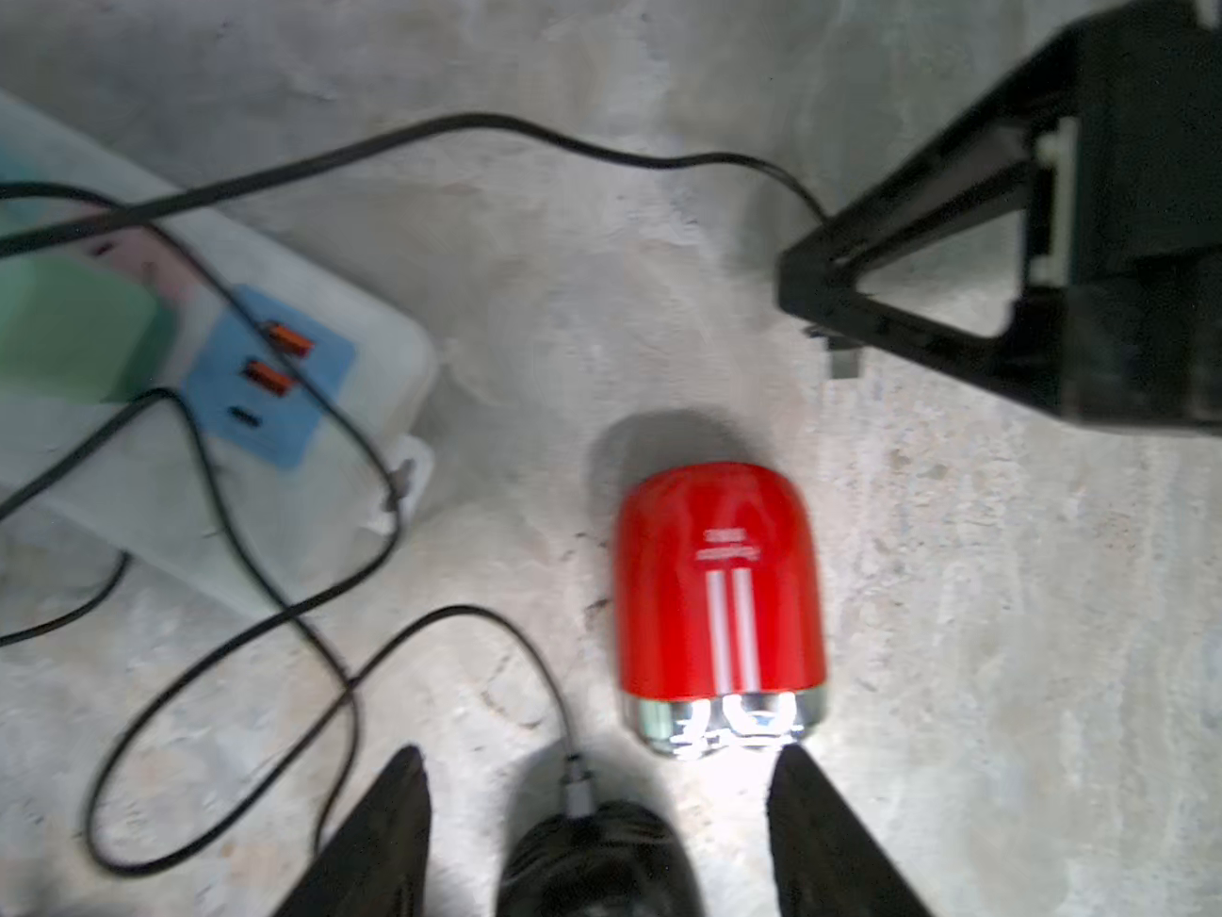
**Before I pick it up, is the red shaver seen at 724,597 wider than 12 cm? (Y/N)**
N.

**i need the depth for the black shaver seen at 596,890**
0.156 m.

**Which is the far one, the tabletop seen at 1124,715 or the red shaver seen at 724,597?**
The tabletop.

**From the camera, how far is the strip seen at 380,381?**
0.160 m.

